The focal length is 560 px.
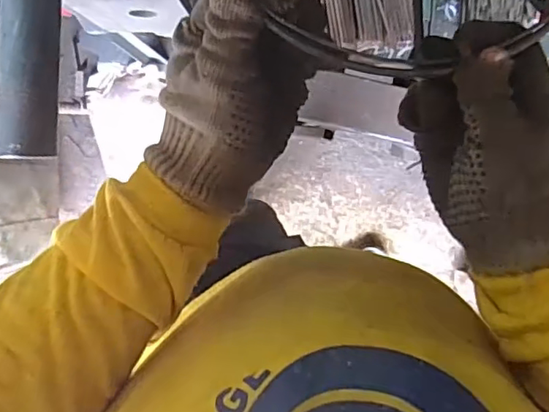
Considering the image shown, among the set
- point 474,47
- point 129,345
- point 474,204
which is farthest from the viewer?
point 129,345

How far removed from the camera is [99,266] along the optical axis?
308 millimetres

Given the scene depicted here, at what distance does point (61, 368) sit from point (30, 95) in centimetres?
15.5

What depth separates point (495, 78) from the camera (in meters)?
0.271

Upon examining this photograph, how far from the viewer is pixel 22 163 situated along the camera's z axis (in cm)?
105.2

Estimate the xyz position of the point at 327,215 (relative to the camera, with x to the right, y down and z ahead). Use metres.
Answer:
(0.123, 0.014, 1.275)

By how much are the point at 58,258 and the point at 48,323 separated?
34mm

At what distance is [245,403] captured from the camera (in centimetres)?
26.4

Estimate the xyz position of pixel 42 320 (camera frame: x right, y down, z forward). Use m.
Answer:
(-0.120, 0.057, 0.307)

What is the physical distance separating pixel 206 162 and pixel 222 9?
0.083 meters

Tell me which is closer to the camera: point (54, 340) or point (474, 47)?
point (474, 47)

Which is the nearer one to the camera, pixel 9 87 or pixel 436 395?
pixel 436 395

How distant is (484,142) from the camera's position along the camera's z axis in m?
0.281

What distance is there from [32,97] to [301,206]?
0.965 metres

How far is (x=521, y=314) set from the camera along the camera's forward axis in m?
0.303

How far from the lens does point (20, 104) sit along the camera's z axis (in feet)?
1.086

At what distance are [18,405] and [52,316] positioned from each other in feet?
0.139

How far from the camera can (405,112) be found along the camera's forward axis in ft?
1.038

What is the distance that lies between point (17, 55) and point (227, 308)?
0.638ft

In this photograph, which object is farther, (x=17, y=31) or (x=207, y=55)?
(x=17, y=31)

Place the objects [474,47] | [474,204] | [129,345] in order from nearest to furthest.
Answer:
[474,47]
[474,204]
[129,345]

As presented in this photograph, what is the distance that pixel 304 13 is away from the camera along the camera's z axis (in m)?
0.289

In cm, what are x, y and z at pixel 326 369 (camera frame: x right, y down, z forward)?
(2.5, 7.4, 27.2)
